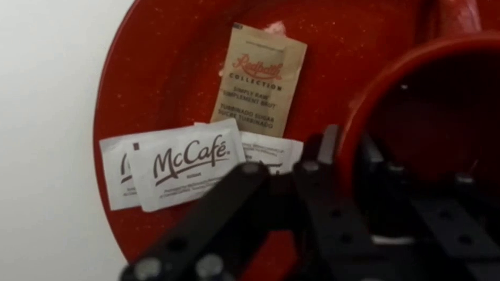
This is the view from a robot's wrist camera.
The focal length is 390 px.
Query: Looking at this photo, which side of the brown packet located at (260, 81) holds the cup, right or left?
Result: right
Query: If a photographer sorted just the cup and the brown packet located at (260, 81) into near and far layers, would the brown packet located at (260, 81) go in the foreground or the background?
Result: the background
Query: A gripper starting at the camera moves straight at a fixed speed. Which of the cup or the brown packet located at (260, 81) takes less time to reach?
Result: the cup
Query: The arm must reach the brown packet located at (260, 81), starting from the cup; which direction across the image is that, left or right?
Result: left
